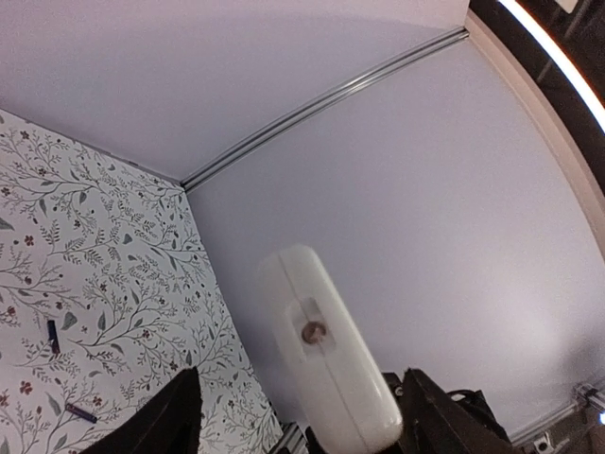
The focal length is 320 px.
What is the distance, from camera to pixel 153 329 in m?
0.499

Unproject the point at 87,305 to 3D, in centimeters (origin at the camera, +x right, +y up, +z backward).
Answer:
(-31.1, -12.0, -39.2)

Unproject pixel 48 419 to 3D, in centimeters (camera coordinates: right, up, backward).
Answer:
(-28.7, -22.5, -24.3)

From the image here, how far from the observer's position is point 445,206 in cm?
72.0

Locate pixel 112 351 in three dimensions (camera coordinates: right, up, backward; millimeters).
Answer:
(-275, -188, -392)

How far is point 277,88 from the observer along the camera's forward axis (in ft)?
2.354

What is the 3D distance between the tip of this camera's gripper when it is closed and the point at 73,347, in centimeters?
40.1

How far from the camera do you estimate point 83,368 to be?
1.084 ft

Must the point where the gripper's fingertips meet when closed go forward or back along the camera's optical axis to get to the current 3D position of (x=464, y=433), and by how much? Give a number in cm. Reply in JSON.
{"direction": "back", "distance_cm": 3.8}

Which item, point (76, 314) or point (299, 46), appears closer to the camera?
point (76, 314)

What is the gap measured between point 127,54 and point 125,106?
12.7 centimetres

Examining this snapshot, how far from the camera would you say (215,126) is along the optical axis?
74.1cm

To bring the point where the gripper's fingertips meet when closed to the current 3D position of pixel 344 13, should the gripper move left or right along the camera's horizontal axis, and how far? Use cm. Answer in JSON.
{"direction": "right", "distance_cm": 9.1}

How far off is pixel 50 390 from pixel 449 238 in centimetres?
80.1

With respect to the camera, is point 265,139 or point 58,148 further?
point 265,139

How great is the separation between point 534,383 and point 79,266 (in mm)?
995

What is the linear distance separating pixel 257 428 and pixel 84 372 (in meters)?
0.410

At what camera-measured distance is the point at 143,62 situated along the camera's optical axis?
1.530 ft

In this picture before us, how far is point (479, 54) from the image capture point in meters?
0.734

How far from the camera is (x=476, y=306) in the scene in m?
0.666

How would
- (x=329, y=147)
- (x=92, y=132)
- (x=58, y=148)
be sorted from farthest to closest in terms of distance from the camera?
(x=329, y=147)
(x=92, y=132)
(x=58, y=148)

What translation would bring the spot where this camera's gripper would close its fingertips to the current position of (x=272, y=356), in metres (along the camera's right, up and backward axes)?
(-0.070, -0.290, -0.686)

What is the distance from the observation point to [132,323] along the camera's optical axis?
1.516ft

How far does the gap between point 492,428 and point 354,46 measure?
2.497ft

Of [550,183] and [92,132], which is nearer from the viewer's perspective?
[92,132]

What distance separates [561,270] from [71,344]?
0.992 meters

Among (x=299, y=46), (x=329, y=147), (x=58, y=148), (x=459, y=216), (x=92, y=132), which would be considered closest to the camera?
(x=58, y=148)
